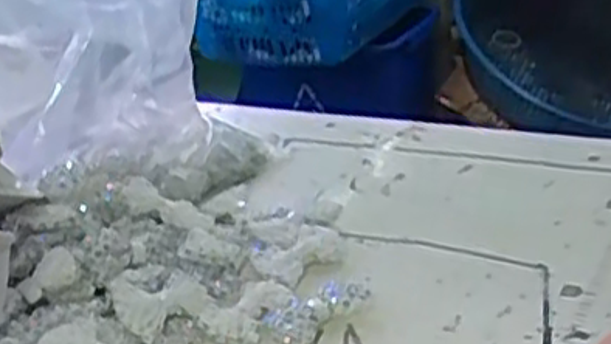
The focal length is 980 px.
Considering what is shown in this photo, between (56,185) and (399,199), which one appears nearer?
(56,185)

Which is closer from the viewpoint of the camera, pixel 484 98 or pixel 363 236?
pixel 363 236

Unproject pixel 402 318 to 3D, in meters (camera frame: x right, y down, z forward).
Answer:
(0.051, 0.077, 0.515)

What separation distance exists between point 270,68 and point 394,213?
3.939 ft

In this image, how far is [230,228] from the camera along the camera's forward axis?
0.618 metres

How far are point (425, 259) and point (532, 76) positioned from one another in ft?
5.035

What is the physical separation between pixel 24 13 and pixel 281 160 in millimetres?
206

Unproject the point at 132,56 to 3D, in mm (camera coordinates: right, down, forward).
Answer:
(-117, -78, 662)

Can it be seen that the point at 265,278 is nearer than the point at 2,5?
Yes

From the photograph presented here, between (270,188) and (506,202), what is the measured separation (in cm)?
15.8

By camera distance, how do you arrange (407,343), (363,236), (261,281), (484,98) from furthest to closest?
1. (484,98)
2. (363,236)
3. (261,281)
4. (407,343)

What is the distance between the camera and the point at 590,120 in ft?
6.898

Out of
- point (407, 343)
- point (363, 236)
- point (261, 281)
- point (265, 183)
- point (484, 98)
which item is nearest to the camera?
point (407, 343)

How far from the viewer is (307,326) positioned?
0.517m

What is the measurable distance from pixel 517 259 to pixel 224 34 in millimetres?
1234

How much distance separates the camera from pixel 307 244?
578mm

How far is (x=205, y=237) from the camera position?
573mm

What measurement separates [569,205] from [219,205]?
0.221 metres

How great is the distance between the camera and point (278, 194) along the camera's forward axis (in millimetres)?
651

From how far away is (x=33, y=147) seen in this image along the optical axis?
0.660 m

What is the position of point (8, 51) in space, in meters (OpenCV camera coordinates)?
(-0.191, -0.077, 0.629)

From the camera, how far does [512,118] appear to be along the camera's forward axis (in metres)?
1.969

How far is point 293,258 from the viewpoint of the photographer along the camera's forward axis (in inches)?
22.33
